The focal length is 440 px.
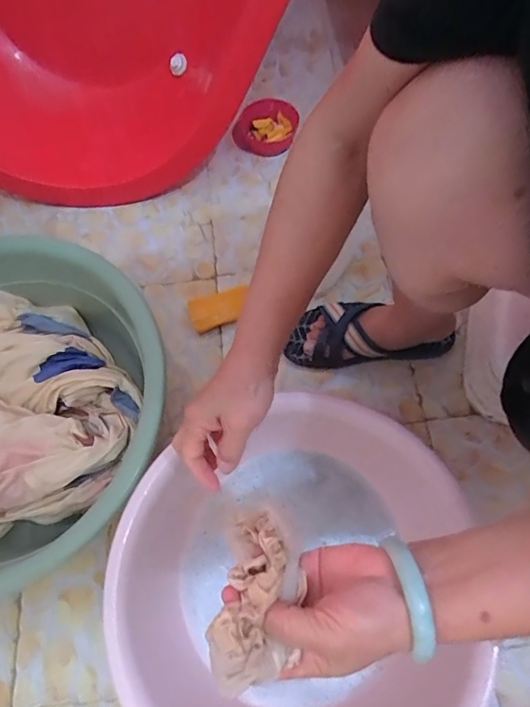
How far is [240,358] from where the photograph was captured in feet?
1.29

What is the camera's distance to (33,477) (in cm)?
53.0

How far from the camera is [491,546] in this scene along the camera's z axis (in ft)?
0.96

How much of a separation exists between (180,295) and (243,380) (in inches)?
16.24

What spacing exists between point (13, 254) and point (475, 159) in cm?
57.7

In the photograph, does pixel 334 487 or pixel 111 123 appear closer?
pixel 334 487

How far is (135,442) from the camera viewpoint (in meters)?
0.52

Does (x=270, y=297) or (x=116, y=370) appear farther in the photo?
(x=116, y=370)

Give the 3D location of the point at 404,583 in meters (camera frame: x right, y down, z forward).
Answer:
(0.093, 0.154, 0.297)

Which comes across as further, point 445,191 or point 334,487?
point 334,487

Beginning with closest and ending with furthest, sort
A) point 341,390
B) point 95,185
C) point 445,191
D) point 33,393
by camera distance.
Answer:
point 445,191, point 33,393, point 341,390, point 95,185

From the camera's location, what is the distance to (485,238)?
0.880 ft

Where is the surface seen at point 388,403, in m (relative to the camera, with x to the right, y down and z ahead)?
(0.189, 0.077, 0.684)

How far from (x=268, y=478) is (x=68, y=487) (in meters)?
0.26

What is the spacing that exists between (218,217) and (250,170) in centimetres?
12.1

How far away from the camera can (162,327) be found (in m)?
0.74

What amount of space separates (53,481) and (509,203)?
54.3 centimetres

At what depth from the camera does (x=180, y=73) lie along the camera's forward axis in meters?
0.90

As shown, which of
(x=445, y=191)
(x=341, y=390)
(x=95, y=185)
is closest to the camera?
(x=445, y=191)

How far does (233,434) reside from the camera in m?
0.38

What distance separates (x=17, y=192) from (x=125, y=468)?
57.2 centimetres

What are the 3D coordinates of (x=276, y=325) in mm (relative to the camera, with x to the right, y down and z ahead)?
(10, -24, 384)

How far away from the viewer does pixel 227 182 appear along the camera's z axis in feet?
2.83
